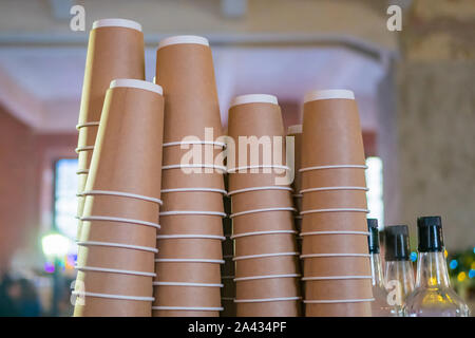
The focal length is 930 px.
width of the black bottle cap at (397,243)	3 centimeters
breadth of the kraft paper cup at (127,137)	7 centimeters
the kraft paper cup at (127,137) longest visible dimension	13 centimeters
the black bottle cap at (397,243) longest visible dimension	5 centimeters
further back: the black bottle cap at (397,243) or the kraft paper cup at (127,137)	The black bottle cap
the bottle neck at (432,270) physical width	4 centimeters
